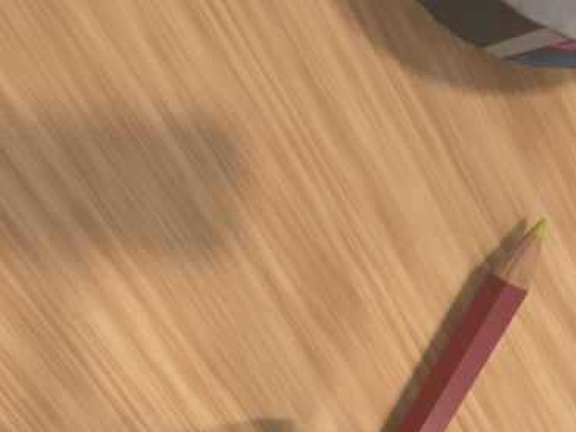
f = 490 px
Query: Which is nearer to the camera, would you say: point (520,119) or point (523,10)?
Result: Point (523,10)
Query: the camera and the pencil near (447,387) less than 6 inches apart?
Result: Yes
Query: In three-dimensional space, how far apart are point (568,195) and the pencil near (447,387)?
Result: ~2 inches
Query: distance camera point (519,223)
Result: ~4 inches
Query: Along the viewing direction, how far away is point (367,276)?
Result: ~4 inches
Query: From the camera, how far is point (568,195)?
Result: ~4 inches
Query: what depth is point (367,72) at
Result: ~4 inches
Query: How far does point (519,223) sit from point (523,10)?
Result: ~2 inches
